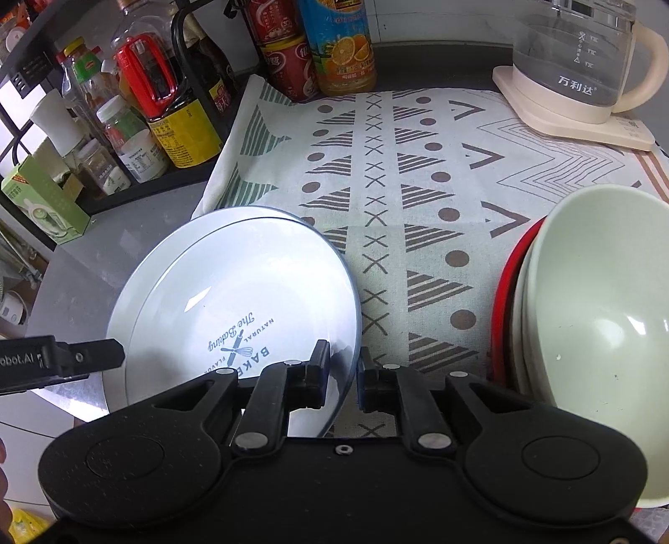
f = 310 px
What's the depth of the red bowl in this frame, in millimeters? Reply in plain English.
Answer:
116 mm or so.
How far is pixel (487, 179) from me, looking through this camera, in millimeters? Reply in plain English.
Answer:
Close to 250 mm.
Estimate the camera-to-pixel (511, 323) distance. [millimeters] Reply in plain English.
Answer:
Approximately 108 mm.
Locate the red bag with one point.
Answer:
I can't find the red bag in this picture.
